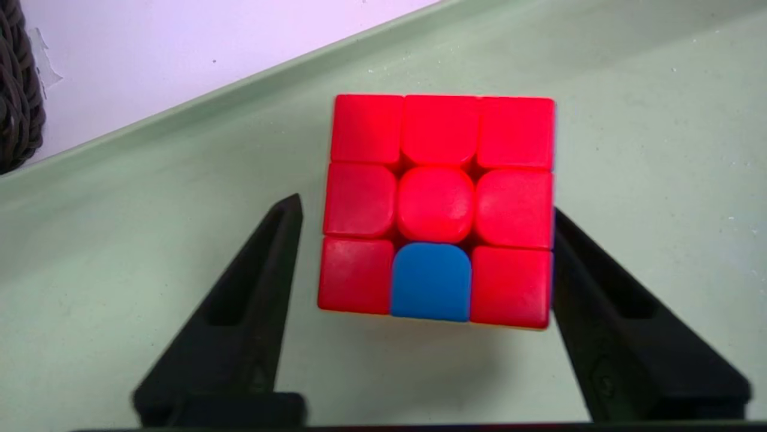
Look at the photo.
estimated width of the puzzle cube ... 5.6 cm
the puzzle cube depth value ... 9.6 cm
